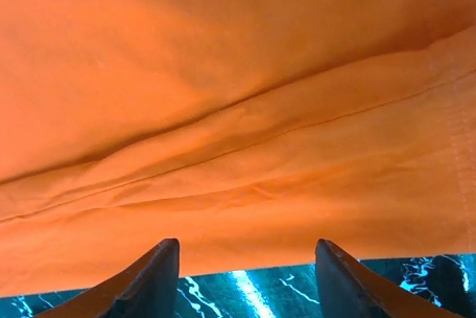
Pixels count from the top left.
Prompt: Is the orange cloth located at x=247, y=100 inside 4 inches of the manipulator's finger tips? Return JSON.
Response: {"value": true}

